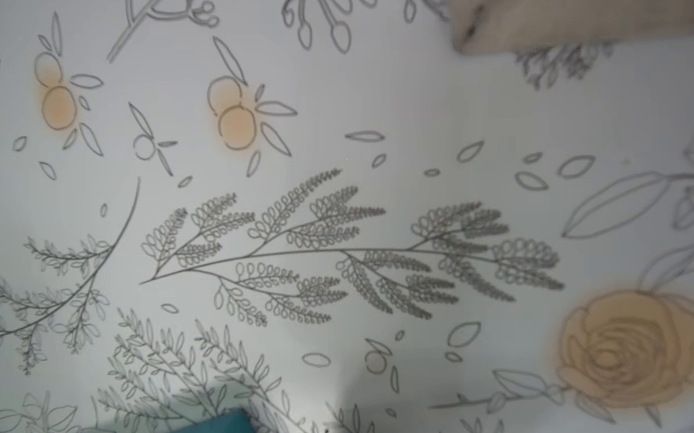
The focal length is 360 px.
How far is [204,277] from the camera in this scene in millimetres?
100

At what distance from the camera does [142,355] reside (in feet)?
0.356

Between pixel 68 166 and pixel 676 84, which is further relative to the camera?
pixel 68 166

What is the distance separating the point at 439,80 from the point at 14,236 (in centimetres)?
13.9

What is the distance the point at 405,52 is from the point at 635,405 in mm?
90

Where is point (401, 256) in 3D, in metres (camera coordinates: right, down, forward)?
(0.013, 0.009, 0.088)

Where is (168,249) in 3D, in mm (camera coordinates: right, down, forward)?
(-52, 9, 102)

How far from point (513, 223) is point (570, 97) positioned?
0.026m

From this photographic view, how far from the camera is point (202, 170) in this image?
97 mm

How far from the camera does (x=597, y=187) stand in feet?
0.254

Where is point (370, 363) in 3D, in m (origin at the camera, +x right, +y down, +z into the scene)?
(0.006, 0.037, 0.092)

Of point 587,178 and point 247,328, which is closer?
point 587,178

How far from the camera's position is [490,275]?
0.275 feet

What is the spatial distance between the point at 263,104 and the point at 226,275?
0.044m

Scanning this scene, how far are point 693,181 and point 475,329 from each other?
0.165ft

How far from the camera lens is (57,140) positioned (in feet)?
0.348

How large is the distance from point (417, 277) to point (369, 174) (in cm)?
2.6

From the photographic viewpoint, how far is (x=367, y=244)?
0.089 metres

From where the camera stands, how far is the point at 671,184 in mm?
75

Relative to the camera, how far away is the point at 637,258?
77 millimetres

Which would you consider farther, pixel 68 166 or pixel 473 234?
pixel 68 166
